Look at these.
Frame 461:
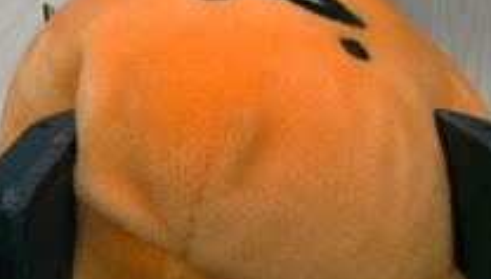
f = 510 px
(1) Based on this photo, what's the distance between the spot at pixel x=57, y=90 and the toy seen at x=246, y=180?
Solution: ~0.042 meters
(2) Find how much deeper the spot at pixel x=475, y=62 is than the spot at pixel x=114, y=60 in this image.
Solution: ~0.149 meters
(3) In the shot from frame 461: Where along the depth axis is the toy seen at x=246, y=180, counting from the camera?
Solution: ~0.069 meters
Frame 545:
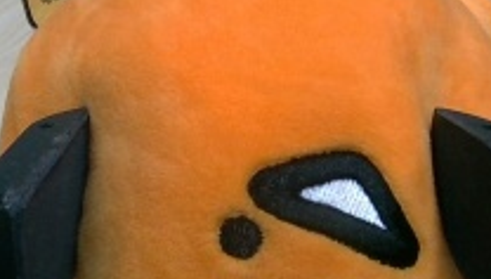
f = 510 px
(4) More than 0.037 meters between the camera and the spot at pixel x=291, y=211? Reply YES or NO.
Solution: YES
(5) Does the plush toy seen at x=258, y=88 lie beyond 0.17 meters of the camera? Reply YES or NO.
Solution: NO
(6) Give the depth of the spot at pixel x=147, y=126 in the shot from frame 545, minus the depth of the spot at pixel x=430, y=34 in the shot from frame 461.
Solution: -0.166 meters
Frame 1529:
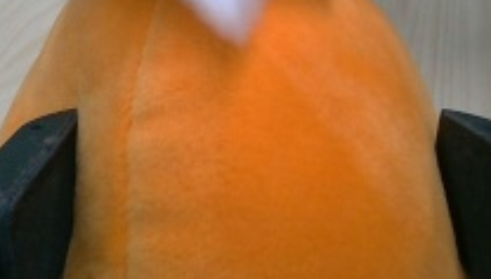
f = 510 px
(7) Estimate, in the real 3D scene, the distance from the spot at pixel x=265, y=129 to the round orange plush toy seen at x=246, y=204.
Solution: ~0.011 meters
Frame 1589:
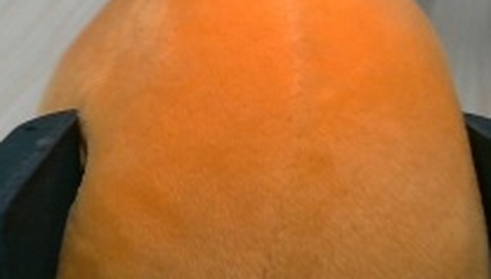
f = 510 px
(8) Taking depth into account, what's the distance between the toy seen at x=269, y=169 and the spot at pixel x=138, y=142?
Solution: ~0.020 meters
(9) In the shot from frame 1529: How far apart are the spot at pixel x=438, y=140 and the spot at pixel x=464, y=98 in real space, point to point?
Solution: ~0.134 meters
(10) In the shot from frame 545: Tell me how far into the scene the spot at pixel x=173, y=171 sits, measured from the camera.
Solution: ~0.077 meters
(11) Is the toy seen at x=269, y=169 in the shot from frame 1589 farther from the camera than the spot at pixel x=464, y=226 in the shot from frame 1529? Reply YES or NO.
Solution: NO
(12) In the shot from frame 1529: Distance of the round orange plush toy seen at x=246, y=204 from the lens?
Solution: ~0.071 meters
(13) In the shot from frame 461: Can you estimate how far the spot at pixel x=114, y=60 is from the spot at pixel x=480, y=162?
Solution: ~0.058 meters
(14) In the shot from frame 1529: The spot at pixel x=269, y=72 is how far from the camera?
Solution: ~0.078 meters
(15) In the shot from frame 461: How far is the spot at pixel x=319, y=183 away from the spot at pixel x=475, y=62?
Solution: ~0.186 meters
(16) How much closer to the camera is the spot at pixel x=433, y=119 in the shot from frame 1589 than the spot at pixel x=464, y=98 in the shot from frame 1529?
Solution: 0.137 meters
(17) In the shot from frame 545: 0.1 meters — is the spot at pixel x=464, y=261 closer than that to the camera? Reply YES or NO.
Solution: YES
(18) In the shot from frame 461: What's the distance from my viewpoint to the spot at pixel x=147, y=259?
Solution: ~0.070 meters
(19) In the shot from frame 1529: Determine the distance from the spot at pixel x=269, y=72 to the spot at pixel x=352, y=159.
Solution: ~0.018 meters
